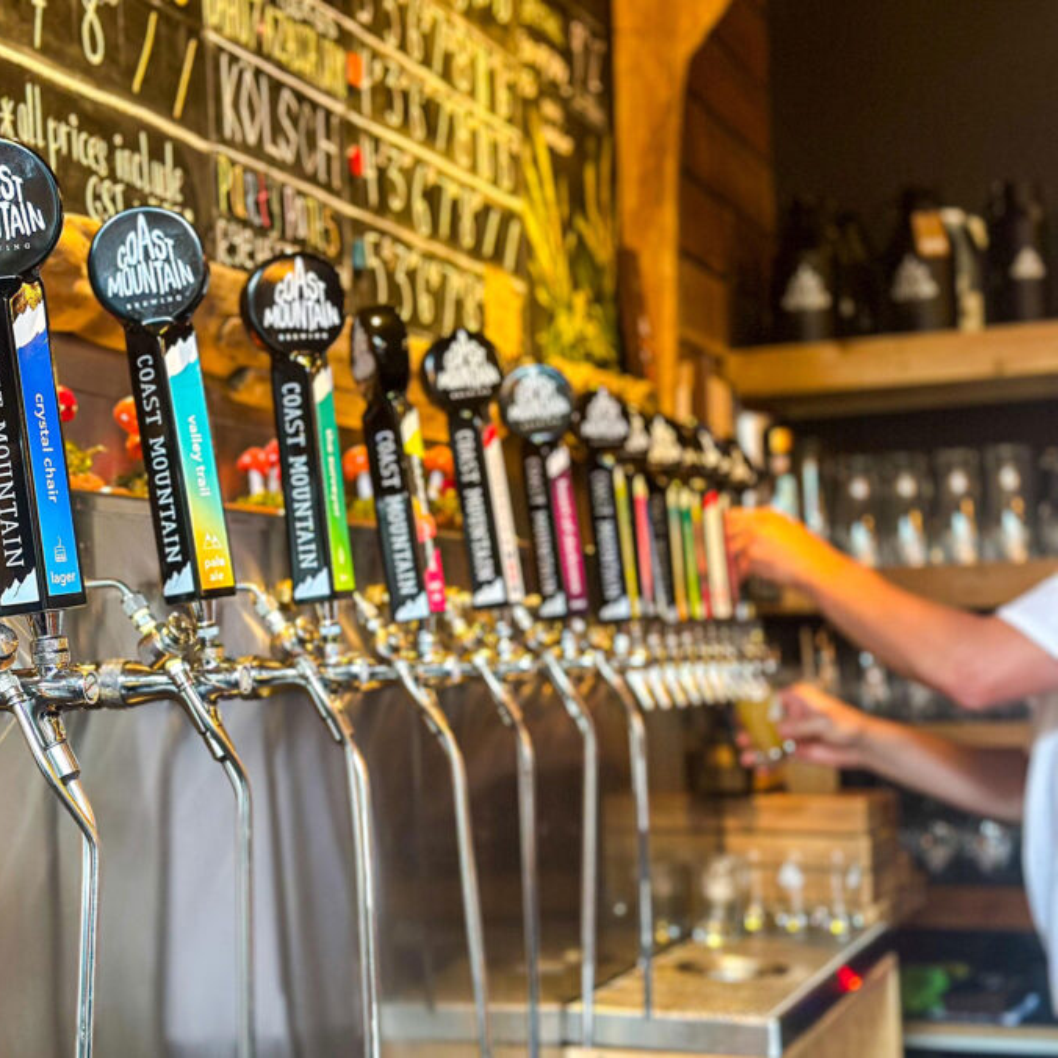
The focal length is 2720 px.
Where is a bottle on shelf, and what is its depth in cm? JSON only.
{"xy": [919, 266], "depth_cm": 421.9}
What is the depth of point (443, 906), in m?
2.549
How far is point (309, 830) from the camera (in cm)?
233.5
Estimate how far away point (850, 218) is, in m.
4.576
